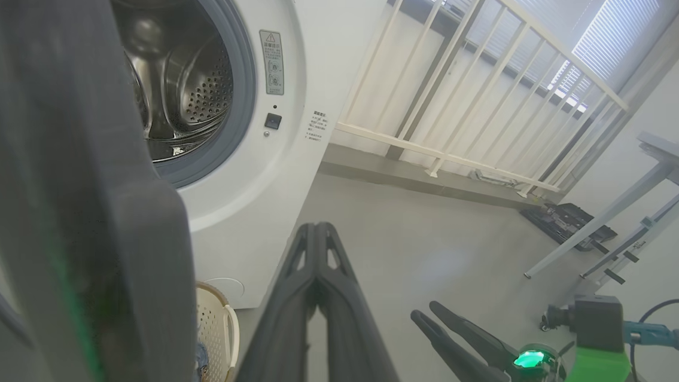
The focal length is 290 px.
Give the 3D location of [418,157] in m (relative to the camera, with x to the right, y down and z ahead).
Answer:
(0.440, -0.187, 1.702)

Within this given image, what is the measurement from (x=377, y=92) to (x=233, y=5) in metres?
1.138

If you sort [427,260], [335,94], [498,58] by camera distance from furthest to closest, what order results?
[498,58] > [427,260] > [335,94]

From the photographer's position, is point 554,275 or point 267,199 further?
point 554,275

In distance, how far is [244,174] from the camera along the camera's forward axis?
46.5cm

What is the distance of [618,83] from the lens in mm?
1944

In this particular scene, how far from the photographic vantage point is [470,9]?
3.946 ft

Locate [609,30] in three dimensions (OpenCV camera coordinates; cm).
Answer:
(151.3, -90.0, 164.2)

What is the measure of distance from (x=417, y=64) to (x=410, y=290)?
3.269ft

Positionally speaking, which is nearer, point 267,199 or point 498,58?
point 267,199

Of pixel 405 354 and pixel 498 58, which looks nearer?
pixel 405 354

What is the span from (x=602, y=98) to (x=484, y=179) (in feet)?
2.812

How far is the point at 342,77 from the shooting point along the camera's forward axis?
0.410m

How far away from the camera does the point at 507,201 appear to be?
6.336 ft

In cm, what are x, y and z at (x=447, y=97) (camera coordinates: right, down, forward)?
(50.5, -44.2, 141.8)

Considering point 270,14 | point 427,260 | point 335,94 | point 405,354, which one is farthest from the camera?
point 427,260

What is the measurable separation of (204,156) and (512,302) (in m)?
1.177

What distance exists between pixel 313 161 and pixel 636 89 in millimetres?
2590

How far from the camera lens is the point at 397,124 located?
1.534m

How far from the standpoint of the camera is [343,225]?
1097 mm

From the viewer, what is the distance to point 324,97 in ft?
1.375

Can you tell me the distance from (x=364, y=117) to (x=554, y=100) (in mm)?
1106

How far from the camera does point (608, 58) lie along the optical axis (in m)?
1.767
